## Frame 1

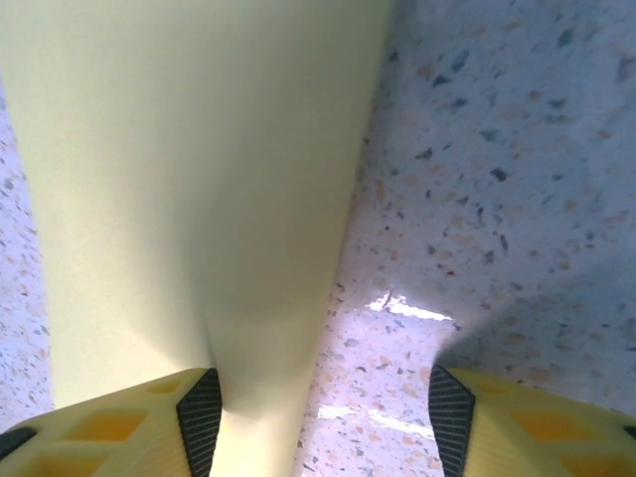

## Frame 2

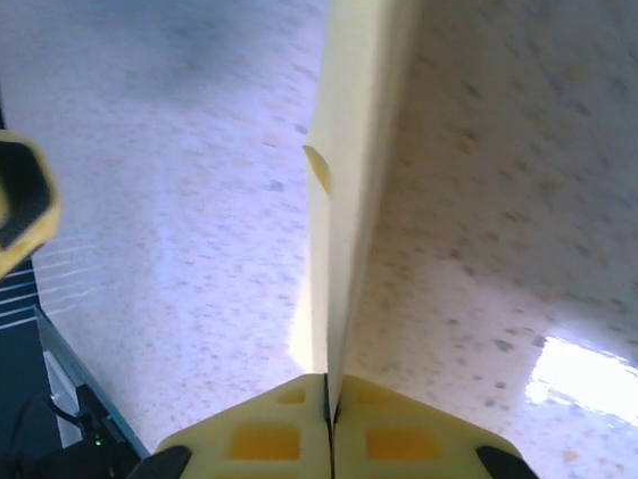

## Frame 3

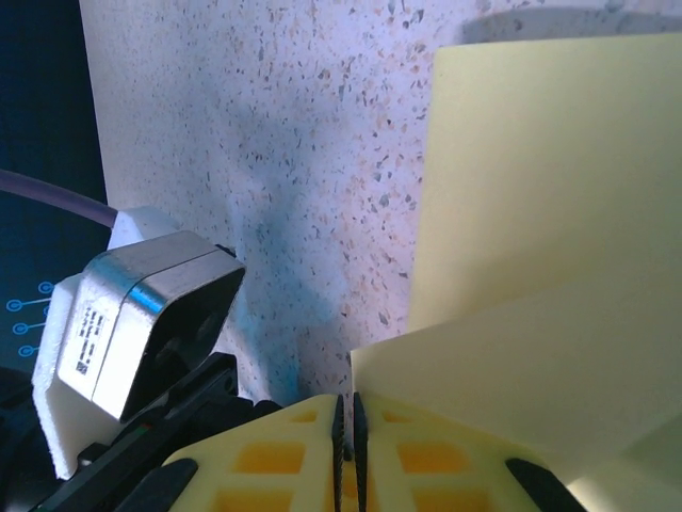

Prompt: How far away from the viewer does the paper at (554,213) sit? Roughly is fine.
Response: 7 cm

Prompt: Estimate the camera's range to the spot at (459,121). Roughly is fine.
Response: 9 cm

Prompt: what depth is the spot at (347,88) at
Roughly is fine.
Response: 12 cm

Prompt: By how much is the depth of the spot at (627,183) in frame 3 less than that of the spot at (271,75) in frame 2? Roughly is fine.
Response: 10 cm

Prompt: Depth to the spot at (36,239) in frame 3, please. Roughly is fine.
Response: 55 cm

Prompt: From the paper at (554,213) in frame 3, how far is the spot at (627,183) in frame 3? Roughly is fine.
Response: 1 cm

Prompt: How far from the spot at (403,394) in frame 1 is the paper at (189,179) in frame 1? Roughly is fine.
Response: 8 cm

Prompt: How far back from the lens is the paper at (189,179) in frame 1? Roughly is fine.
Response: 9 cm

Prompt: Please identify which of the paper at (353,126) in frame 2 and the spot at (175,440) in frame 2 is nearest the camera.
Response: the spot at (175,440) in frame 2

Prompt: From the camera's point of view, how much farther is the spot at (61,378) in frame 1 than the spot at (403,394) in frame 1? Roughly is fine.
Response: 6 cm

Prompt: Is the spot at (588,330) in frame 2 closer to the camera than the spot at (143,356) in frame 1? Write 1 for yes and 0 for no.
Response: 1

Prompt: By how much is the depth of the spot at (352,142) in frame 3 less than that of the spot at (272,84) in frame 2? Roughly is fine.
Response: 4 cm

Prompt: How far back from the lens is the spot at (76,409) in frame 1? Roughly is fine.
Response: 7 cm

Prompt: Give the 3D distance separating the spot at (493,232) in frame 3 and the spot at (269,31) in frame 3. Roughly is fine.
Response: 12 cm

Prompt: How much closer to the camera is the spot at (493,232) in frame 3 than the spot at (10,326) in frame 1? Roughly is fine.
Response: 7 cm

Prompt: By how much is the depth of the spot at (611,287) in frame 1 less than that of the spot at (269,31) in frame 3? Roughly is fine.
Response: 8 cm

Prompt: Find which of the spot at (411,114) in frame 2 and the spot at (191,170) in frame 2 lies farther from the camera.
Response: the spot at (191,170) in frame 2

